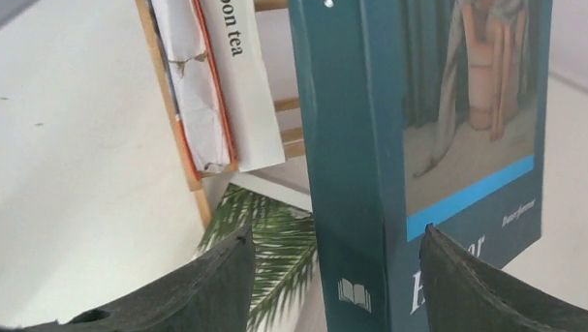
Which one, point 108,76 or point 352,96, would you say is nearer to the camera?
point 352,96

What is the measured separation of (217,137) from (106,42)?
36.8 cm

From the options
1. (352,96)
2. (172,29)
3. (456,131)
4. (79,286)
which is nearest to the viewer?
(352,96)

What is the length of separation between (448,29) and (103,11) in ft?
1.980

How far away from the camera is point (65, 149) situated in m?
0.533

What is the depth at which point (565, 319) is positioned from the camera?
0.065 meters

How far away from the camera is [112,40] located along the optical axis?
0.622m

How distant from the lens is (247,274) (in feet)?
0.447

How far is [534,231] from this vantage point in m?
0.257

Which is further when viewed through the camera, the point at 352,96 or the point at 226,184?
the point at 226,184

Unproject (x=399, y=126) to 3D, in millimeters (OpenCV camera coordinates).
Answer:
(41, -15, 160)

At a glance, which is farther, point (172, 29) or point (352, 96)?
point (172, 29)

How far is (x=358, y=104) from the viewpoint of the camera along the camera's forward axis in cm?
15.2

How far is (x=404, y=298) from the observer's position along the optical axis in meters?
0.167

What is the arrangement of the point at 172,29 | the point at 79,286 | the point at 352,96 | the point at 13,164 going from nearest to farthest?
the point at 352,96
the point at 172,29
the point at 79,286
the point at 13,164

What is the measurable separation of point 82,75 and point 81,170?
14.7 cm

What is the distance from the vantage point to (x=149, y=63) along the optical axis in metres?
0.605

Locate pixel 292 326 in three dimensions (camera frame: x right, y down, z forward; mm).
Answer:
(-1, 156, 401)

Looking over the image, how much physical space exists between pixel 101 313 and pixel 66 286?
0.433 meters

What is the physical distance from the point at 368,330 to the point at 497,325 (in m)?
0.107

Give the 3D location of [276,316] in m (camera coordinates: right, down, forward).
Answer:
(-0.016, 0.148, 0.405)

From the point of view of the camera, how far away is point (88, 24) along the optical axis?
634 mm

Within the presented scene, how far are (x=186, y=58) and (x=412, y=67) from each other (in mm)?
211
